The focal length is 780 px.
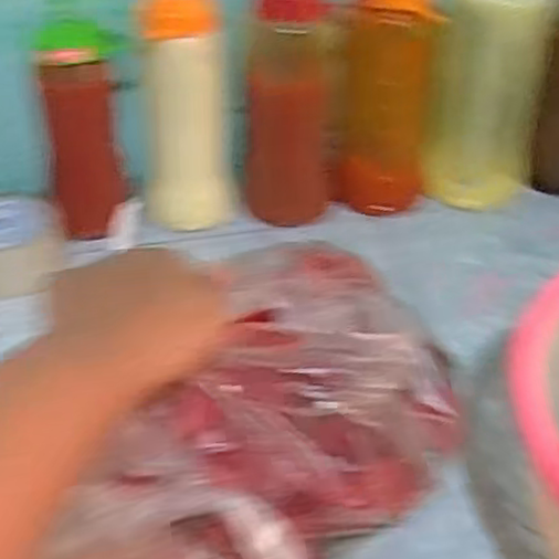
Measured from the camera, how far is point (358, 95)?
2.247ft

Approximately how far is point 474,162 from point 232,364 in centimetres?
38.5

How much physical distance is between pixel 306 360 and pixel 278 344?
0.63 inches

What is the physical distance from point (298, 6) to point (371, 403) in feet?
1.227

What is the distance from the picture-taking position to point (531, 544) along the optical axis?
442 mm

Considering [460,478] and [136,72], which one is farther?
[136,72]

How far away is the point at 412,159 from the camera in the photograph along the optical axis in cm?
69.9

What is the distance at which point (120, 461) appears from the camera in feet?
1.286

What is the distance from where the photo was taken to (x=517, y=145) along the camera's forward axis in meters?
0.688

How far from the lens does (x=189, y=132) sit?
646 mm

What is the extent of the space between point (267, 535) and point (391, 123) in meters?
0.460

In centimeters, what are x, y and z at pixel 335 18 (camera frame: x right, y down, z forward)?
(4.7, -22.0, 64.0)

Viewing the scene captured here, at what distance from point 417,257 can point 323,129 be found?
0.465 ft

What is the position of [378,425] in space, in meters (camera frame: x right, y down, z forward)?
(0.050, 0.073, 0.394)

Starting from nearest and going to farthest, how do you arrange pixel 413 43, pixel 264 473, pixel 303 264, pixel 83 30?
pixel 264 473
pixel 303 264
pixel 83 30
pixel 413 43

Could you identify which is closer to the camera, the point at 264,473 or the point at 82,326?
the point at 82,326

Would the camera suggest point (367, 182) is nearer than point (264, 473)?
No

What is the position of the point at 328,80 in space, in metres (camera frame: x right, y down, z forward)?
(0.043, -0.175, 0.672)

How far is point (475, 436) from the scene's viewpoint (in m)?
0.502

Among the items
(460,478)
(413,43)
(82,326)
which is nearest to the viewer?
(82,326)

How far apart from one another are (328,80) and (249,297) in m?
0.269

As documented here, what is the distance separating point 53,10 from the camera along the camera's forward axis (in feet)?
1.919

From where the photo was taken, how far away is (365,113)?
69.1 cm
